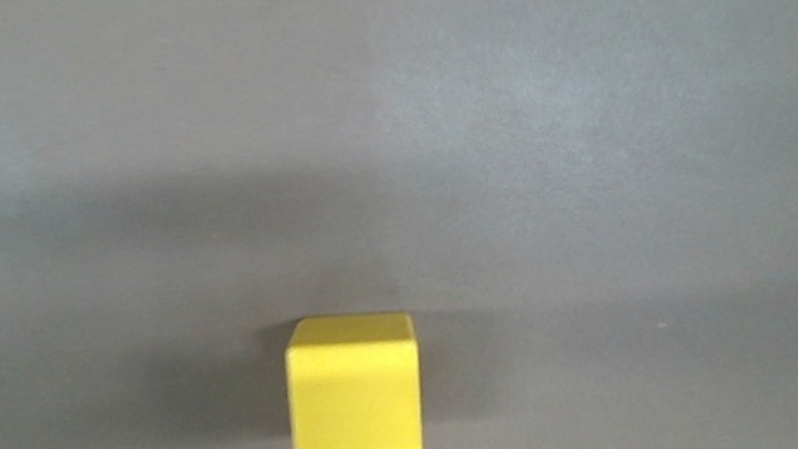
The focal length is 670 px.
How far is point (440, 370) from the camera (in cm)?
30.3
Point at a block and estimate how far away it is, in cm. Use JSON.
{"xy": [357, 390], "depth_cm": 25.3}
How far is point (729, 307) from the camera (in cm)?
29.8
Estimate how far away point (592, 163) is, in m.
0.29
